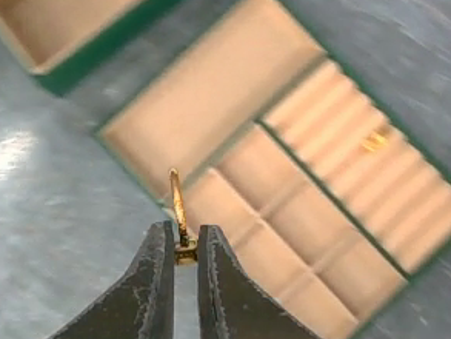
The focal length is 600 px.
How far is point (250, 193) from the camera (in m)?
0.411
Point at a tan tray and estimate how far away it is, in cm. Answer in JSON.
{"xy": [330, 207], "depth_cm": 41.0}
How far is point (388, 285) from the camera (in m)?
0.406
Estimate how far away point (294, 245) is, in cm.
40.9
